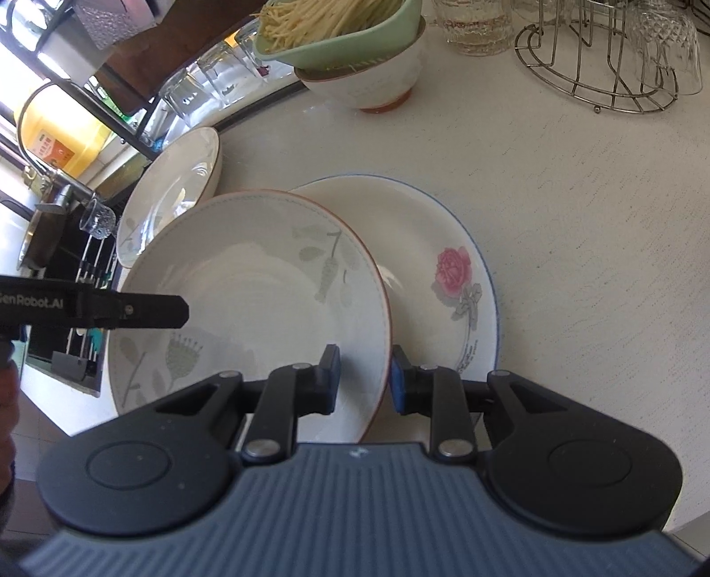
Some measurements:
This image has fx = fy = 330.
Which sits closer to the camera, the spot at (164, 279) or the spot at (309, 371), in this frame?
The spot at (309, 371).
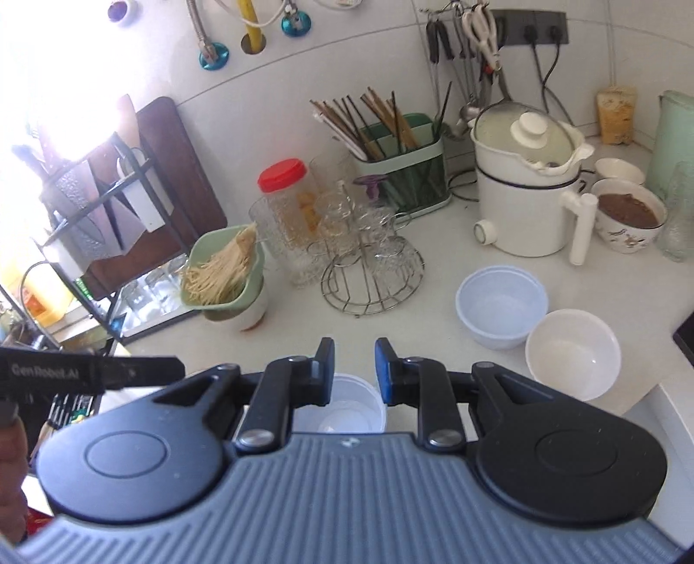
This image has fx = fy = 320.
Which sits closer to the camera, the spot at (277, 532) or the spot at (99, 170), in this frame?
The spot at (277, 532).
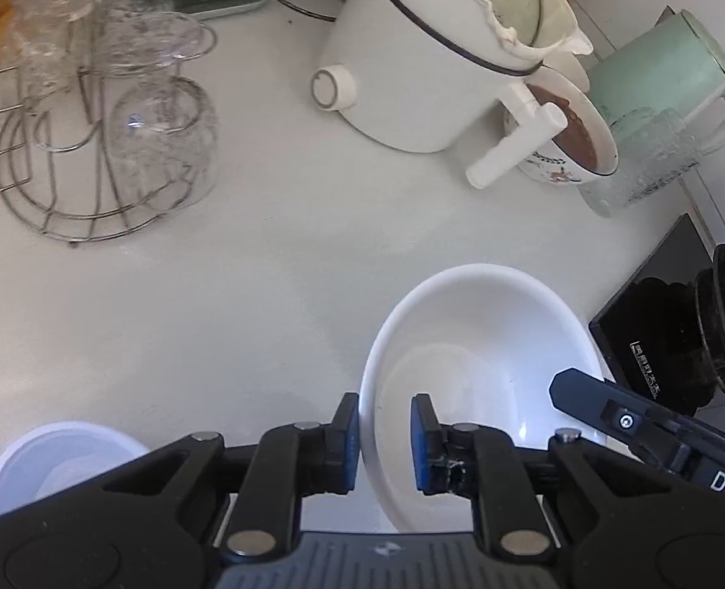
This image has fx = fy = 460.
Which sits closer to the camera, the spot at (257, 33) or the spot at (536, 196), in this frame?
The spot at (257, 33).
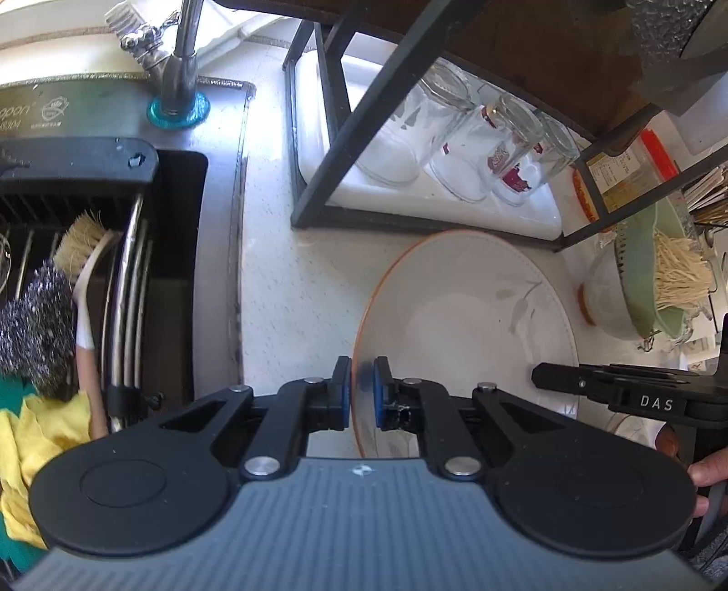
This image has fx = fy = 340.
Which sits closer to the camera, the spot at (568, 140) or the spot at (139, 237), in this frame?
The spot at (139, 237).
